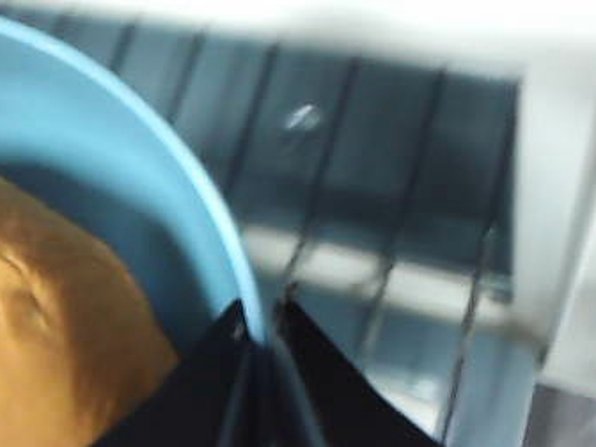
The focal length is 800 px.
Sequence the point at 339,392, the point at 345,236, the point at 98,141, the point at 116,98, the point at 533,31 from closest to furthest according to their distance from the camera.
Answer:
the point at 533,31, the point at 339,392, the point at 116,98, the point at 98,141, the point at 345,236

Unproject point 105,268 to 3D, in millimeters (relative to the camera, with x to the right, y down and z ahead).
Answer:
(-32, 7, 131)

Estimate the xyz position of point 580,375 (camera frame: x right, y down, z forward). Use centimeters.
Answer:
(6.7, 3.6, 19.8)

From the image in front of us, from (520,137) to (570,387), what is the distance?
17.5cm

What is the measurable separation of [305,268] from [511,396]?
2.78 inches

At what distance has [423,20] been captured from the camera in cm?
6.6

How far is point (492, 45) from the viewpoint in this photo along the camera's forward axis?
0.219ft

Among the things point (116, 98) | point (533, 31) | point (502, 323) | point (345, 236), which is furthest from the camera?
point (345, 236)

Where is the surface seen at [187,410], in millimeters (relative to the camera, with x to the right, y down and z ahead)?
(-13, 22, 94)

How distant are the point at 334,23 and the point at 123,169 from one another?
3.32 inches

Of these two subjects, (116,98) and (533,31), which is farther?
(116,98)

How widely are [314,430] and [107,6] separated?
0.05 metres

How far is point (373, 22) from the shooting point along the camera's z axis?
2.70 inches

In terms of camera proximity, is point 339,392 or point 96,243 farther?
point 96,243

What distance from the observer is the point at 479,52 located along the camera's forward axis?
6.8 centimetres

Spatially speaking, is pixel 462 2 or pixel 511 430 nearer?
pixel 462 2

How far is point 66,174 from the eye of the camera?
0.15m

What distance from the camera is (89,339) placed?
0.12 metres

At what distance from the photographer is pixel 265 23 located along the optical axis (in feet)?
0.24

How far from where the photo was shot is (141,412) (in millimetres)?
93

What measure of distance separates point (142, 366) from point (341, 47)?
71 mm

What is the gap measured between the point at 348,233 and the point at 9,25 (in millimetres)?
138

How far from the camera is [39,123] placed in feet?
0.47
